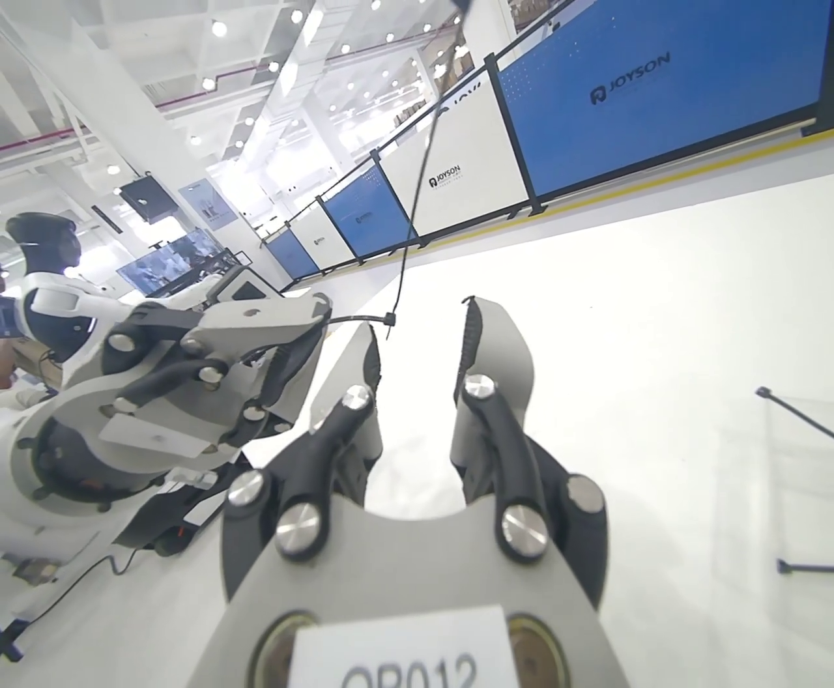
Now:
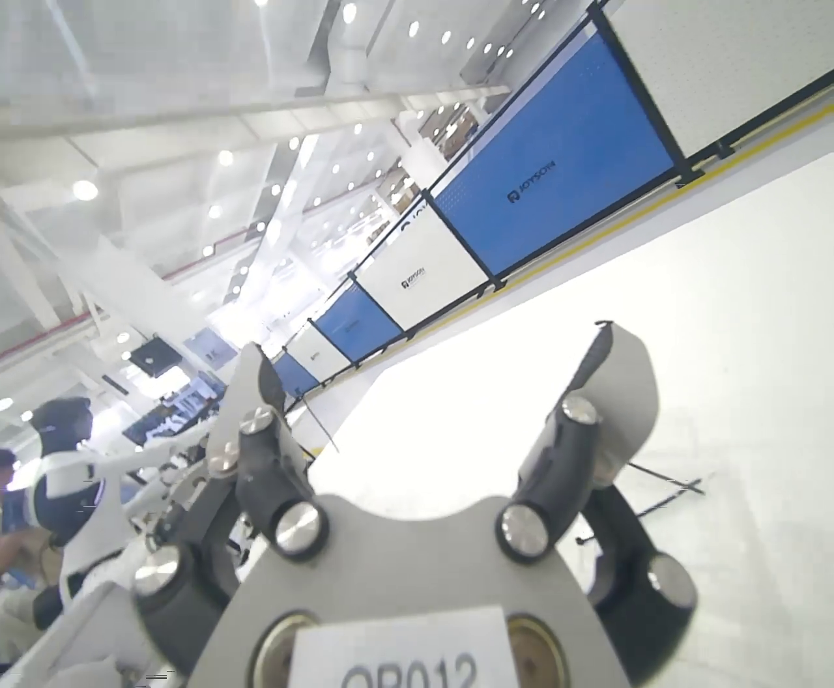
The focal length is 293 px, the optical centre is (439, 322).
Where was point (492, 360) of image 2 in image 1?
[564, 284]
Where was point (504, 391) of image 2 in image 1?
[586, 326]
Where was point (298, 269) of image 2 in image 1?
[311, 136]
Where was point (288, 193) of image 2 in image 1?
[311, 25]
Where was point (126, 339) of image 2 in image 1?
[116, 171]
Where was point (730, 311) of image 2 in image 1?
out of view
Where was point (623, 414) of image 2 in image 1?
moved
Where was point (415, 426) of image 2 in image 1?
[448, 338]
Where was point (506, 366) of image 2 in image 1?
[587, 295]
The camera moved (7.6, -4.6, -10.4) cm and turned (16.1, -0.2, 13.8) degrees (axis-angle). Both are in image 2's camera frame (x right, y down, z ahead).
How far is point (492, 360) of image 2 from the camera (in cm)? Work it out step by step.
In image 1: (564, 284)
Lens distortion: small
With the camera's turn undone = (564, 284) rotated by (-16.1, 0.2, -13.8) degrees = (561, 337)
Parallax in x = 561 - 492 = 69 px
Pixels from centre = 561 - 439 = 122 px
Depth = (focal length * move right - pixels from centre * move ahead) / parallax = (293 * 7.6 - 122 * (-10.4)) / 69 = (2226.8 - (-1268.8)) / 69 = 3495.6 / 69 = 50.7 cm
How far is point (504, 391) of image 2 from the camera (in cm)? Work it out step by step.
In image 1: (586, 326)
Lens distortion: small
With the camera's turn undone = (586, 326) rotated by (-16.1, 0.2, -13.8) degrees = (598, 373)
Parallax in x = 598 - 504 = 94 px
Pixels from centre = 598 - 439 = 159 px
Depth = (focal length * move right - pixels from centre * move ahead) / parallax = (293 * 7.6 - 159 * (-10.4)) / 94 = (2226.8 - (-1653.6)) / 94 = 3880.4 / 94 = 41.3 cm
